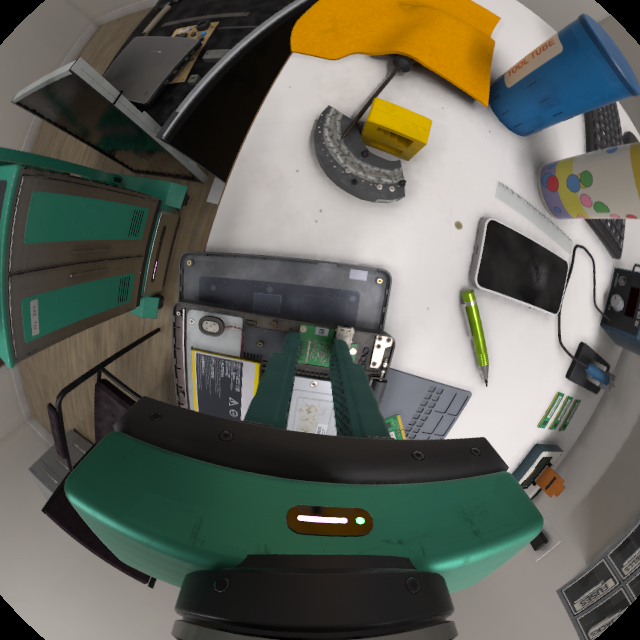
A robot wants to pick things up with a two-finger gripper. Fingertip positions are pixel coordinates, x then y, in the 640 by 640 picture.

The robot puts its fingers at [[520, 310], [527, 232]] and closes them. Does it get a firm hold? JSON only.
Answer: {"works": true}

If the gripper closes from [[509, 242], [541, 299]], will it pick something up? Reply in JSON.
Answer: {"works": false, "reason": "too_narrow"}

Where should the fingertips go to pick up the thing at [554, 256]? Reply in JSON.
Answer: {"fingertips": [[516, 309], [531, 233]]}

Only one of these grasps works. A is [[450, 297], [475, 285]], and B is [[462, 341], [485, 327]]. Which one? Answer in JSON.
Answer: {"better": "B", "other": "off_balance"}

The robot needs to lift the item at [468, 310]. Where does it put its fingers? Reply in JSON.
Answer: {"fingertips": [[462, 350], [489, 334]]}

